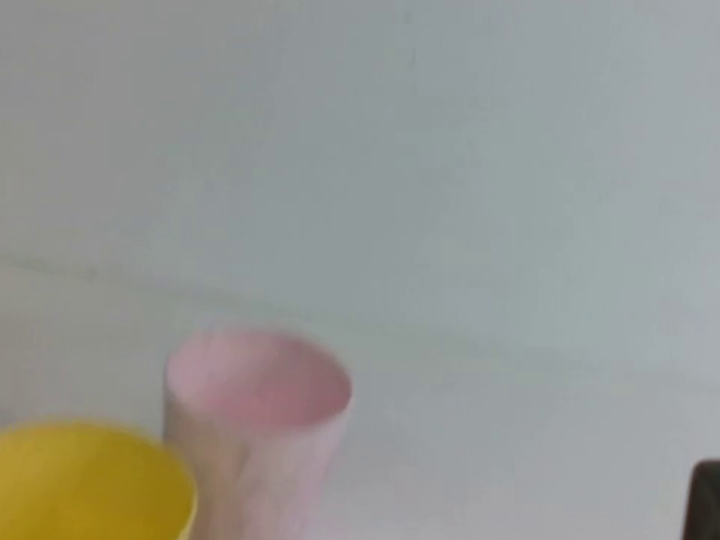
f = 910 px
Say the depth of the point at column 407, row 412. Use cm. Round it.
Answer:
Maybe 53 cm.
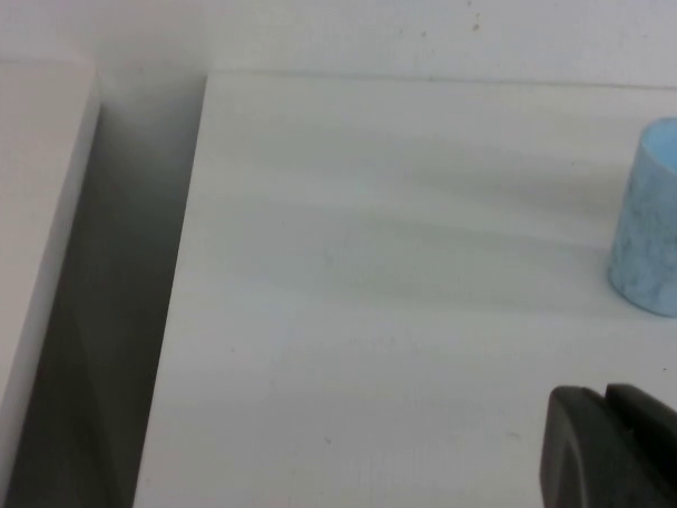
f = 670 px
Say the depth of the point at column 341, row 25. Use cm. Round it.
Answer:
Maybe 57 cm.
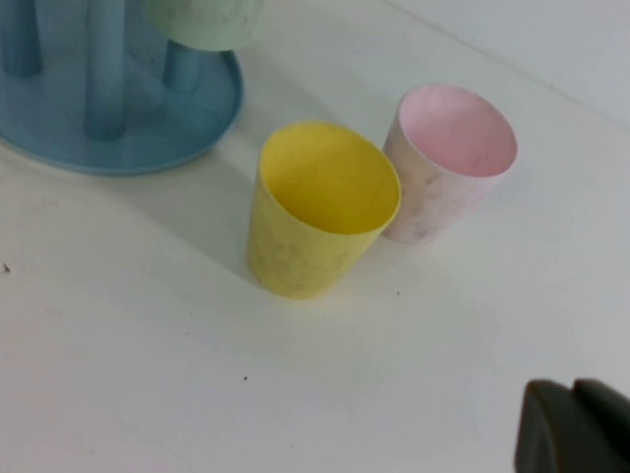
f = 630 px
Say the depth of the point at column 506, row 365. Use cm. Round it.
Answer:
Maybe 40 cm.
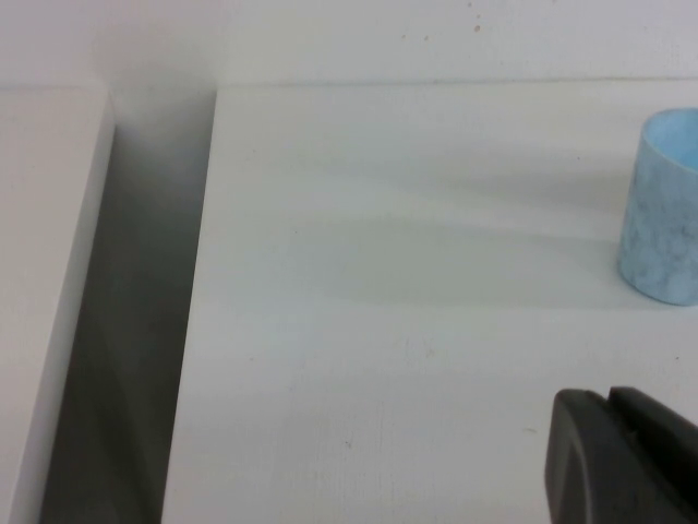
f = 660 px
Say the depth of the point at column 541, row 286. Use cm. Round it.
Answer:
Maybe 39 cm.
